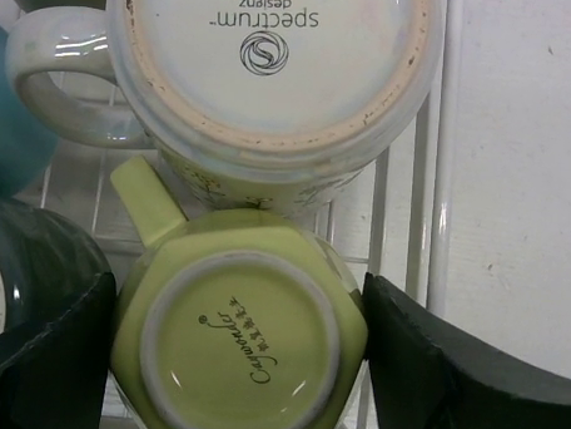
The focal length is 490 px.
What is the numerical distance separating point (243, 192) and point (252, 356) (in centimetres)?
4.4

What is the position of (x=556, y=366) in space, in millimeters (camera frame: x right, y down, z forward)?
(152, 85, 273)

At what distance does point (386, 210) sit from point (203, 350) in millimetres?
189

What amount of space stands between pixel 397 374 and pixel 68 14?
5.22 inches

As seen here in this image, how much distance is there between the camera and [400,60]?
123 millimetres

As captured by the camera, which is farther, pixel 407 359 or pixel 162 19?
pixel 162 19

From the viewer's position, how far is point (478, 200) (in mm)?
286

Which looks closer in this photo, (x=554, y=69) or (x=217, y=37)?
(x=217, y=37)

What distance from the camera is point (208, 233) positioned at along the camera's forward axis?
11.7 centimetres

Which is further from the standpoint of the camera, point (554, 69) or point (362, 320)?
point (554, 69)

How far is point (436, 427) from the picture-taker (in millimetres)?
79

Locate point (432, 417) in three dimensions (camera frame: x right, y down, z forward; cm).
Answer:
(2.5, 3.4, 8.1)

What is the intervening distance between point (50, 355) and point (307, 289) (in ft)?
0.19

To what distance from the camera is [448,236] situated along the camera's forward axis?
0.922ft

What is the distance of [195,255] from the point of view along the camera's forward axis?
11.4 centimetres

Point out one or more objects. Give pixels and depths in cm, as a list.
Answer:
- dish rack (420,231): 28.1 cm

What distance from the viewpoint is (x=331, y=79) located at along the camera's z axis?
121 millimetres

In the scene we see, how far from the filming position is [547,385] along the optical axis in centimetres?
6.7
